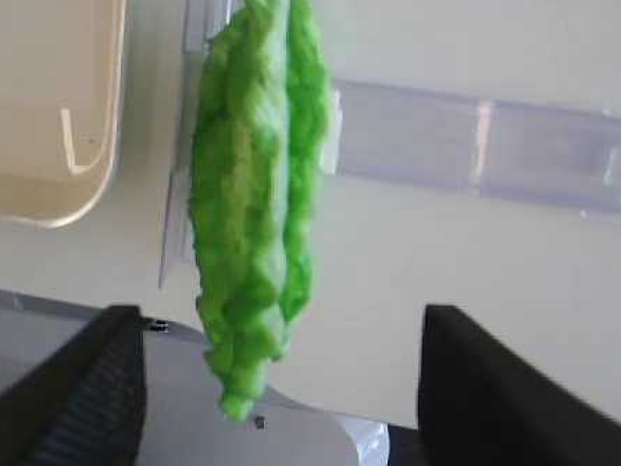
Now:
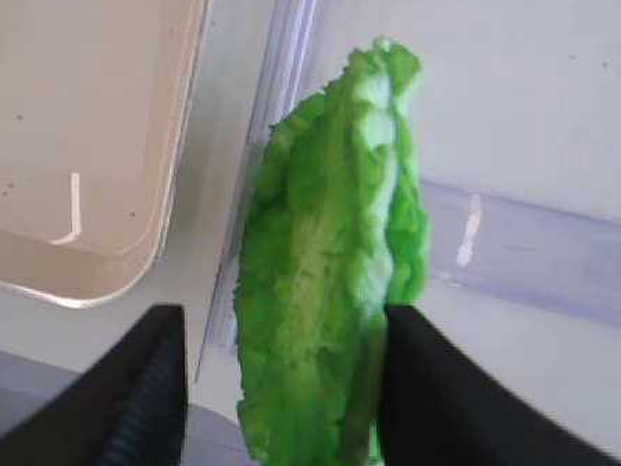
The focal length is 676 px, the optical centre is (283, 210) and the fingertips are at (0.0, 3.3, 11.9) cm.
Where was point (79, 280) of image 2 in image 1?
[51, 204]
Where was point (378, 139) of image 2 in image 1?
out of view
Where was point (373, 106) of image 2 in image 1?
out of view
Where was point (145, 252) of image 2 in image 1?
[104, 170]
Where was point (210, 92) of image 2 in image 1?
[149, 12]
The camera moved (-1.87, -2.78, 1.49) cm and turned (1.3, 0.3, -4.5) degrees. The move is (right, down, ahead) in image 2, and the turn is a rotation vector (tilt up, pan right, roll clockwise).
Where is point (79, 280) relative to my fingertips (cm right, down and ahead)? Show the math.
Same point in image 1: (51, 204)
Lens distortion: small
Corrected for the turn = (51, 204) rotated by (-1.3, -0.3, 4.5) degrees = (48, 201)
Disparity in y = 201 − 280 = -79 px
Pixels from centre = 201 − 210 = -9 px
Depth = (focal length × move down − pixels from centre × move ahead) / disparity = (676 × (-2.78) − (-9) × 1.49) / (-79) = (-1879.28 − (-13.41)) / (-79) = -1865.87 / (-79) = 23.6 cm
Right of the camera = (x − centre x) × depth / focal length = (79 − 283) × 23.6 / 676 = -7.1 cm
Down from the camera = (y − centre y) × depth / focal length = (280 − 210) × 23.6 / 676 = 2.4 cm
From the fingertips = (right, down, depth) − fingertips = (-7.1, 2.4, 23.6) − (0.0, 3.3, 11.9) = (-7.1, -0.9, 11.7) cm
Would closing now pinch that exact spot? no
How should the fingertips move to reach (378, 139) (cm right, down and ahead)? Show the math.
Same point in image 1: out of view, so can't triangulate
Depth by eye ≈ 12.3 cm
Right of the camera = (x − centre x) × depth / focal length = (378 − 283) × 12.3 / 676 = 1.7 cm
Down from the camera = (y − centre y) × depth / focal length = (139 − 210) × 12.3 / 676 = -1.3 cm
From the fingertips = (right, down, depth) − fingertips = (1.7, -1.3, 12.3) − (0.0, 3.3, 11.9) = (1.7, -4.6, 0.4) cm
Would closing now pinch that exact spot? no
